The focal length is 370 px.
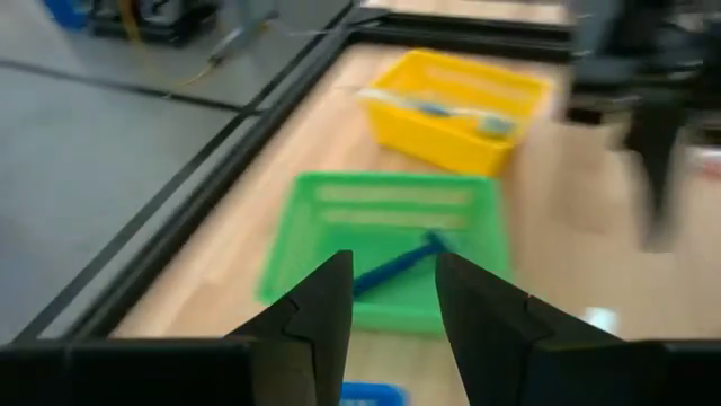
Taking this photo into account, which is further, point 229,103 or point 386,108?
point 229,103

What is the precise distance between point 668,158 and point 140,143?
215.0 centimetres

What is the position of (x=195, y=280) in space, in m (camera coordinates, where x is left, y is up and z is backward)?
(0.137, -0.060, -0.297)

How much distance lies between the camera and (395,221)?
0.304 meters

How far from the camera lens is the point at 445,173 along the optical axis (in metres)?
0.352

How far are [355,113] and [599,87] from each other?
0.265 meters

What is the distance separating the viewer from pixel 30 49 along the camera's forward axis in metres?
2.747

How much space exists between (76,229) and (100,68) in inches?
60.45

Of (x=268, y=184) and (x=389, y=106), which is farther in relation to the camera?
(x=268, y=184)

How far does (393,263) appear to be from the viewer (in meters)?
0.274

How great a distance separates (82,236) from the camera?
148.0cm

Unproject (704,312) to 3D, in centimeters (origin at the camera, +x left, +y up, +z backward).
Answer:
(-23.1, -7.2, -24.5)

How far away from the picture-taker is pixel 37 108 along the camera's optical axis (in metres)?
2.183

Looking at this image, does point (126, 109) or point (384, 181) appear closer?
point (384, 181)

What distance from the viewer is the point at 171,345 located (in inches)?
1.42

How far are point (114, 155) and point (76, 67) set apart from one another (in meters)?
1.231

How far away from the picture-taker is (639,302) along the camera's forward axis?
0.831ft
